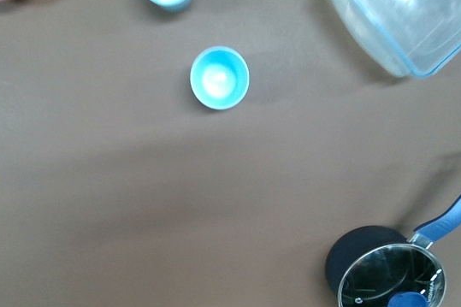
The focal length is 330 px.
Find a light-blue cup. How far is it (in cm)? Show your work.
Position in the image: (220, 73)
Opposite edges: (219, 46), (219, 109)
Apparent span = 109 - 46 = 63 px
Real span: about 8.6 cm
Depth = focal length * real span / apparent span = 330 * 8.6 / 63 = 45.0 cm
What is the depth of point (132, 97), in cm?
51.9
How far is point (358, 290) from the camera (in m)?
0.518
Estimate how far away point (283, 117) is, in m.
0.525
